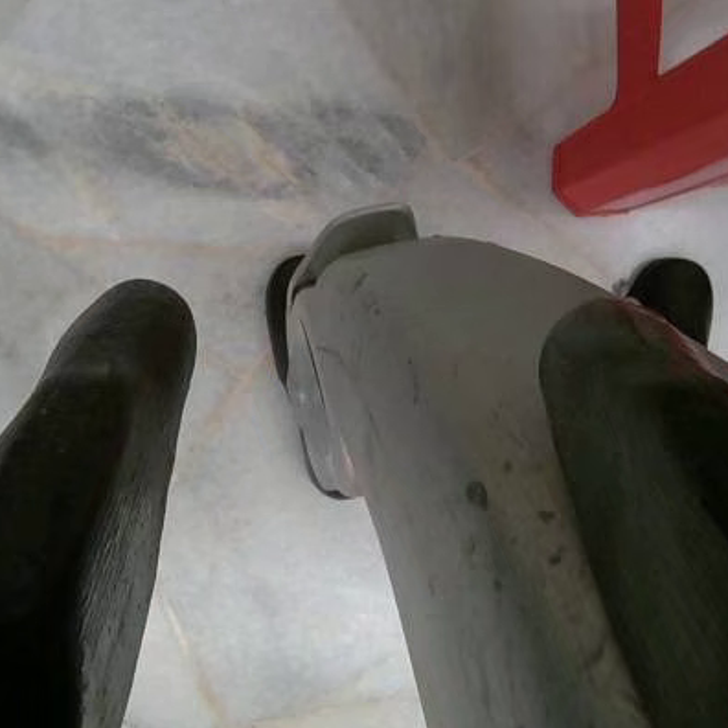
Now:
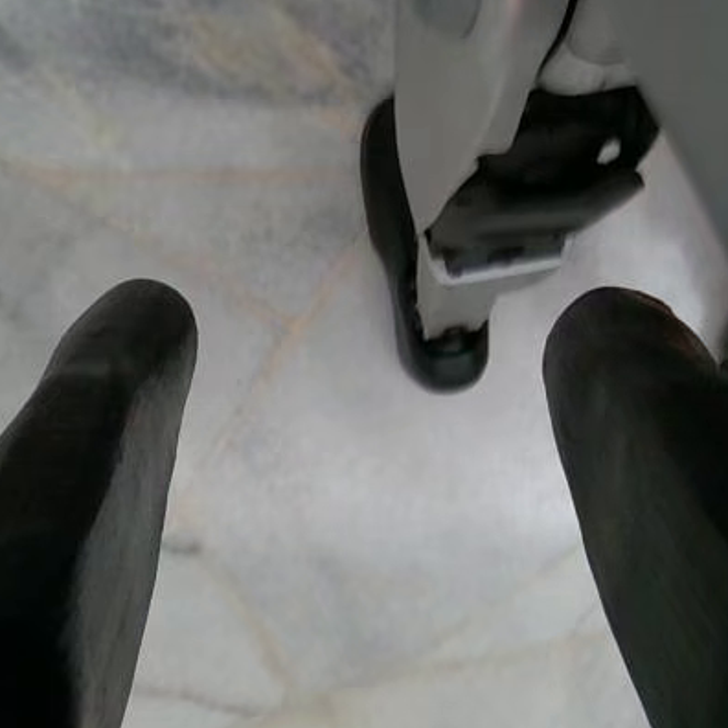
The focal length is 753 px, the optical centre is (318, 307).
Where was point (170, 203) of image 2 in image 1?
[148, 269]
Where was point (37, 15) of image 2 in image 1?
[57, 116]
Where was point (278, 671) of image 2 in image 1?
[209, 698]
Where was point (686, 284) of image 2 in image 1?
hidden
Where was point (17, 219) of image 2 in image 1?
[21, 275]
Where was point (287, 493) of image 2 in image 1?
[229, 526]
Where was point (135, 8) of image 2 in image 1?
[135, 116]
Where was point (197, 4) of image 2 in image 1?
[184, 116]
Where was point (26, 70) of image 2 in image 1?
[43, 157]
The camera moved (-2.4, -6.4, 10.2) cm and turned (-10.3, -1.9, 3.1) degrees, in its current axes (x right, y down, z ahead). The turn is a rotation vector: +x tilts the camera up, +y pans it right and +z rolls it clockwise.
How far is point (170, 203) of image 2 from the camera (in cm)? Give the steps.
In image 1: (148, 269)
Lens distortion: small
With the camera's turn undone = (148, 269) rotated by (10.3, 1.9, -3.1) degrees = (165, 140)
Parallax in y = 140 - 203 = -63 px
Pixels from centre = 140 - 307 = -167 px
Depth = (focal length × move down - pixels from centre × move ahead) / parallax = (753 × (-6.4) - (-167) × 10.2) / (-63) = (-4819.2 - (-1703.4)) / (-63) = -3115.8 / (-63) = 49.5 cm
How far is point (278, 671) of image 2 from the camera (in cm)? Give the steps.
In image 1: (209, 698)
Lens distortion: small
With the camera's turn undone = (209, 698) rotated by (10.3, 1.9, -3.1) degrees = (257, 542)
Parallax in y = 542 - 671 = -129 px
Pixels from centre = 542 - 307 = 235 px
Depth = (focal length × move down - pixels from centre × move ahead) / parallax = (753 × (-6.4) - 235 × 10.2) / (-129) = (-4819.2 - 2397) / (-129) = -7216.2 / (-129) = 55.9 cm
